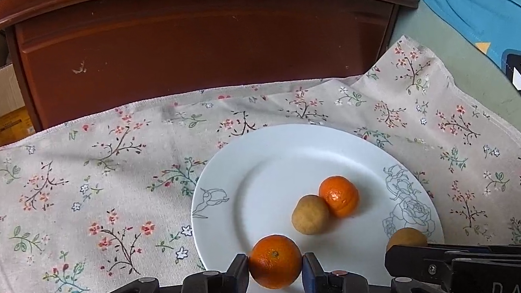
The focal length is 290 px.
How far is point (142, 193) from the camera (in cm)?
21.5
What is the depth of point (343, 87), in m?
0.350
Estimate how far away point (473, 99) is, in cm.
25.1
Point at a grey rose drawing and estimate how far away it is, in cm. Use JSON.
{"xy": [410, 209], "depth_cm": 23.8}
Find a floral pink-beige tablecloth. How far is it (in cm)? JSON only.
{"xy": [80, 193], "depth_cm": 20.8}
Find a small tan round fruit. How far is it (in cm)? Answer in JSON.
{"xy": [310, 214], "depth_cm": 20.0}
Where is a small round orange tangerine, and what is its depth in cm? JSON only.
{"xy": [274, 261], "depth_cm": 14.0}
